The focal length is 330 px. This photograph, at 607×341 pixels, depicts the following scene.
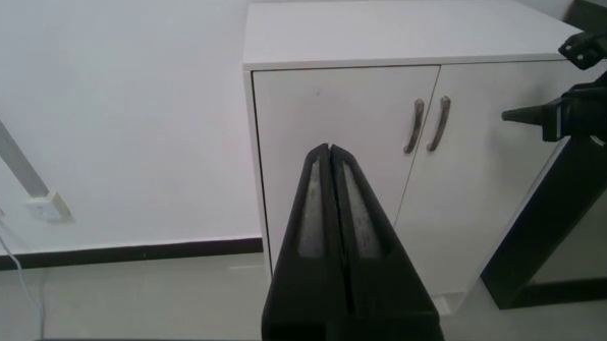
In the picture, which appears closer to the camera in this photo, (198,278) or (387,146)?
(387,146)

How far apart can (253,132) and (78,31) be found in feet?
1.303

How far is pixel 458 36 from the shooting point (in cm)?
42.6

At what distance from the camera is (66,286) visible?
0.902 m

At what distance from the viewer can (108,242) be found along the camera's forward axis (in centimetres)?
90.2

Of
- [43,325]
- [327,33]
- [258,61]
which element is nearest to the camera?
[258,61]

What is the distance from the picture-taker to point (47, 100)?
0.623m

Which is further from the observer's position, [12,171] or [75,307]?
[75,307]

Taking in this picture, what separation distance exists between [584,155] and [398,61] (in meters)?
0.473

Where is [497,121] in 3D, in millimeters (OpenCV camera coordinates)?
(261, -66, 451)

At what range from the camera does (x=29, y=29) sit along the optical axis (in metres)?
0.541

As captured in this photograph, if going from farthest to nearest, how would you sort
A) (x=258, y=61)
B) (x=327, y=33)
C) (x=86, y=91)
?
1. (x=86, y=91)
2. (x=327, y=33)
3. (x=258, y=61)

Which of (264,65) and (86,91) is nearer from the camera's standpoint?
(264,65)

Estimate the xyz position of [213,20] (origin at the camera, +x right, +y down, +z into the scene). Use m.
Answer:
(-0.154, -0.254, 0.564)

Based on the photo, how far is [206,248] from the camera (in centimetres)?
95.0

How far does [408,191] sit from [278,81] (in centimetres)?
27.9

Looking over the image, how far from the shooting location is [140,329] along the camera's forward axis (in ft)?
2.710

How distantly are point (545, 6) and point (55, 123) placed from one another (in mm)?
964

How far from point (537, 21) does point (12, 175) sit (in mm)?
1038

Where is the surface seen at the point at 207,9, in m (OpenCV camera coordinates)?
(-0.161, -0.268, 0.553)

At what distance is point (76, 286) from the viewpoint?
90.2 cm

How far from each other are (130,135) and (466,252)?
28.56 inches

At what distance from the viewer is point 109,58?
585 mm
